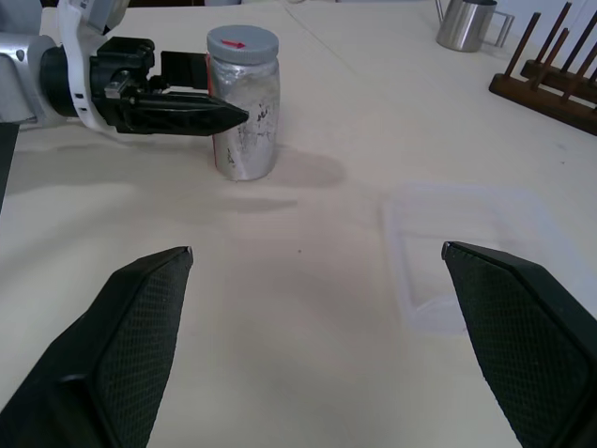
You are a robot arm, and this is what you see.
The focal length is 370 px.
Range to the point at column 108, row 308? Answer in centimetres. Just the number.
6.6
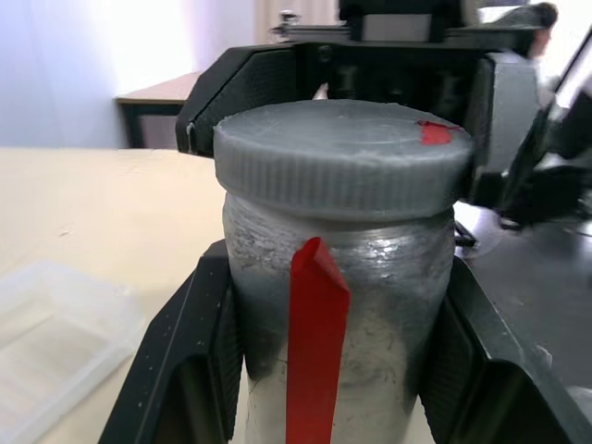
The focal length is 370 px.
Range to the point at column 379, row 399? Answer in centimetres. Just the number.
7.1
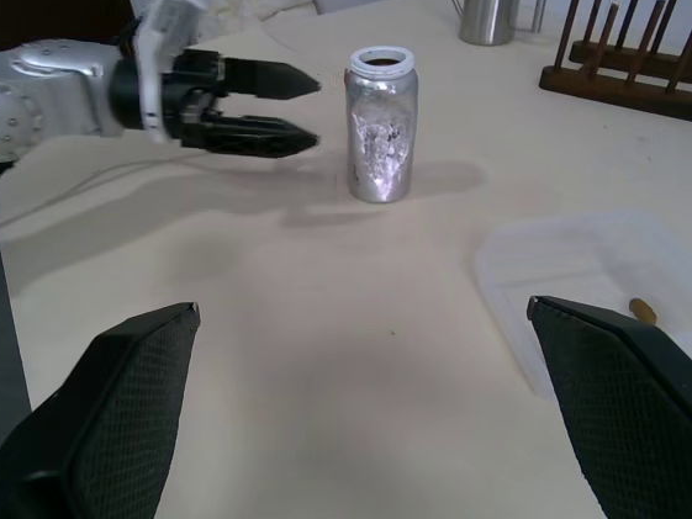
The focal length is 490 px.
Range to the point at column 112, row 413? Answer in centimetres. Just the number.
6.3
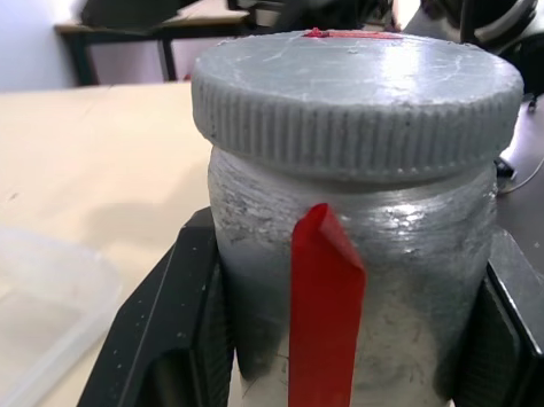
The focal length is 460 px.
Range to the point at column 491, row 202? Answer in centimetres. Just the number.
6.5
